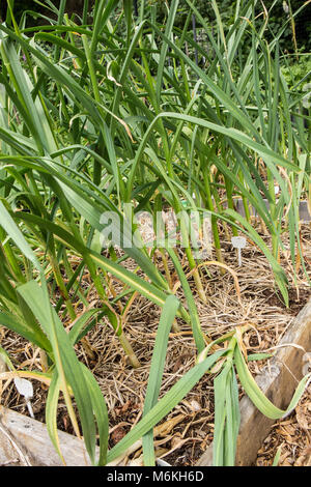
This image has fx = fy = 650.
the plastic plant tag near (25, 392) distance from lens	5.2 ft
